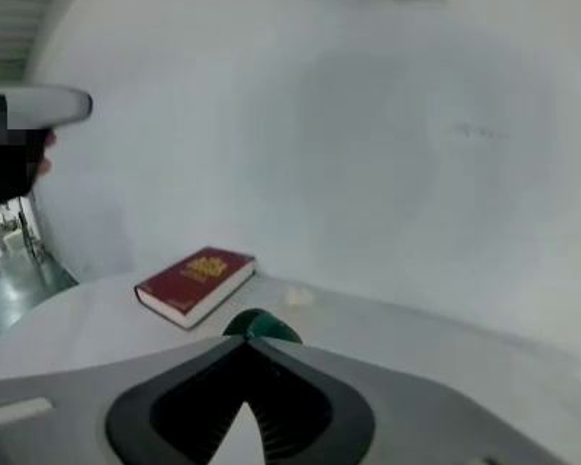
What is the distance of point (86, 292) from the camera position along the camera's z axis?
0.377 metres

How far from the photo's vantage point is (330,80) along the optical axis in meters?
0.313

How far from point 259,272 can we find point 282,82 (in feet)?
1.301

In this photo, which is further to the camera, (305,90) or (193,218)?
(193,218)

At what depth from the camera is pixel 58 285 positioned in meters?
1.529

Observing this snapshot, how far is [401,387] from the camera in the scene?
6.0 cm

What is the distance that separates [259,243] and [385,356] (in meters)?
0.319

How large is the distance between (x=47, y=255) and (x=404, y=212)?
355.3 centimetres

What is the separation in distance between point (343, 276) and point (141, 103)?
680mm

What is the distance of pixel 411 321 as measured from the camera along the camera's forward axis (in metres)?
0.355

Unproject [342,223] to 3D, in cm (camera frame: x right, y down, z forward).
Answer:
(9.2, -1.7, 39.0)

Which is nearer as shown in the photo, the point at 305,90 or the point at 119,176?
the point at 305,90

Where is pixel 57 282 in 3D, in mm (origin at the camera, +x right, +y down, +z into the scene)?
(-2510, 584, 1547)

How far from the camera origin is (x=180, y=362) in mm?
70

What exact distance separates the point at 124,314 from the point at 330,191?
1.504 feet

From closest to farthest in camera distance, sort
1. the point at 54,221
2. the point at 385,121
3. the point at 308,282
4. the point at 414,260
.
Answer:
the point at 385,121 → the point at 414,260 → the point at 308,282 → the point at 54,221

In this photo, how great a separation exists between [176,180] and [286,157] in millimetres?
312

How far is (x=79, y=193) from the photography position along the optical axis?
0.812m

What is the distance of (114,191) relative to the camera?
648mm

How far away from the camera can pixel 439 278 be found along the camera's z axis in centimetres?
35.6

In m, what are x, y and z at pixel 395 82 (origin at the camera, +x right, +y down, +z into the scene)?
(0.165, -0.221, 0.282)

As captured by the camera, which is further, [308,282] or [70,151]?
[70,151]

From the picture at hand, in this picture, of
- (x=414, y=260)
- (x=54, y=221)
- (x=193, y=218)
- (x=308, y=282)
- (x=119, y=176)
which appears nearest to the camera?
(x=414, y=260)
